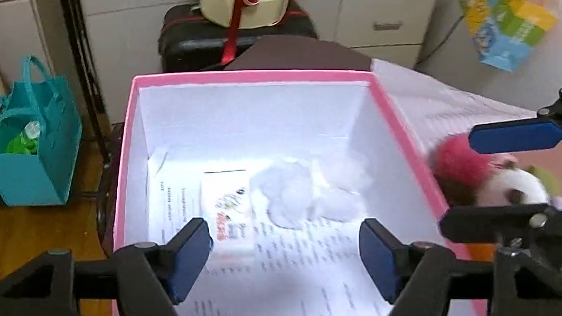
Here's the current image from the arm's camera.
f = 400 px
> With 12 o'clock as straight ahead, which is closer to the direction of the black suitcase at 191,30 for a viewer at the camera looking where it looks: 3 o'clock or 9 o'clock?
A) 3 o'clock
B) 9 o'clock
B) 9 o'clock
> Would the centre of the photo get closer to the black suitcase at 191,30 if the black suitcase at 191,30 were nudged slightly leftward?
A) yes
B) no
B) no
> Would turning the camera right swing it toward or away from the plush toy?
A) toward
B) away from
A) toward
